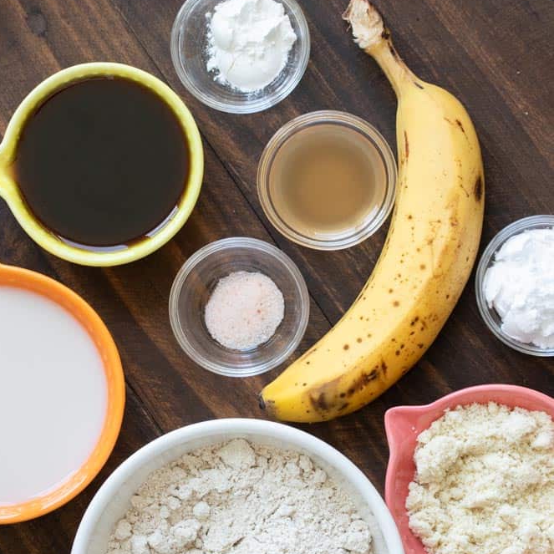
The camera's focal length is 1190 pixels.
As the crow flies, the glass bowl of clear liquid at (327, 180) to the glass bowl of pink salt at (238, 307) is 7.5 cm.
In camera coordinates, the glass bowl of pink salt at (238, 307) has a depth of 56.8 cm.
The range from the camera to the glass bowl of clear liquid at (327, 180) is 57.5 cm.
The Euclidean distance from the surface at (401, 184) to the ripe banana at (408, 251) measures 3.4 cm.
